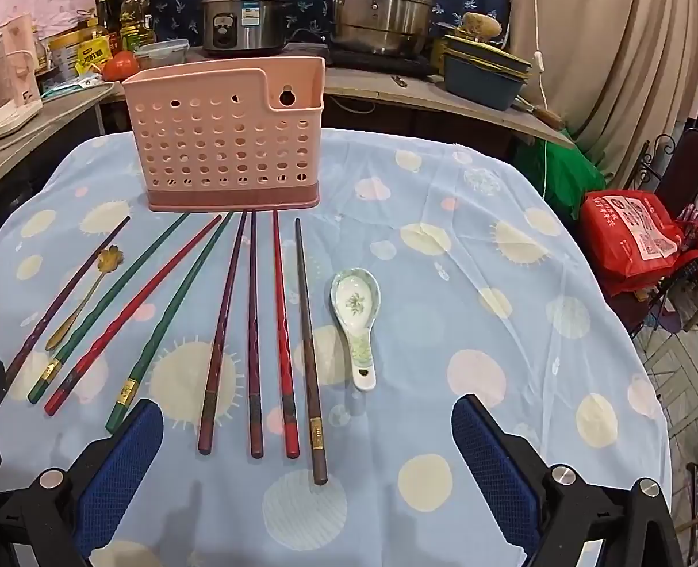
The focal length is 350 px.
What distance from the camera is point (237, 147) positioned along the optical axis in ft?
0.986

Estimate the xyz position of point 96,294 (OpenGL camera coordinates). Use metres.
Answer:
(-0.213, -0.007, -0.249)

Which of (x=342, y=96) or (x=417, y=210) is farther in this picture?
(x=342, y=96)

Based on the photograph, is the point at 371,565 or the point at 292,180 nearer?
the point at 371,565

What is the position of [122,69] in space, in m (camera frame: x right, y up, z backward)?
(-0.539, 0.548, -0.635)

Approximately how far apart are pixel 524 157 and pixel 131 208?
94.5 centimetres

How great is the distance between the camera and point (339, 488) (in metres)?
0.176

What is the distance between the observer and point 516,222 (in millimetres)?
384

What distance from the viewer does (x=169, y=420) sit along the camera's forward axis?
18.9 centimetres

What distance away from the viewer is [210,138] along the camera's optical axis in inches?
11.37

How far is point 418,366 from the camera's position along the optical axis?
0.239 metres

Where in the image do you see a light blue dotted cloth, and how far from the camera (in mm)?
(480,274), 315 mm

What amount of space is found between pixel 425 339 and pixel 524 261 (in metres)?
0.157

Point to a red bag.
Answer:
(644,233)

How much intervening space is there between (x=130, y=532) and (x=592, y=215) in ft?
3.667

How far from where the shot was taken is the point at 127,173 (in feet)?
1.277

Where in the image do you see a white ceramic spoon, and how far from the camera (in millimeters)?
[356,320], 263 millimeters

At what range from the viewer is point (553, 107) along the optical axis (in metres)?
1.011

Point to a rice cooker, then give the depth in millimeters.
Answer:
(244, 18), 731 millimeters

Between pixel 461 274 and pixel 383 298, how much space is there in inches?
3.26
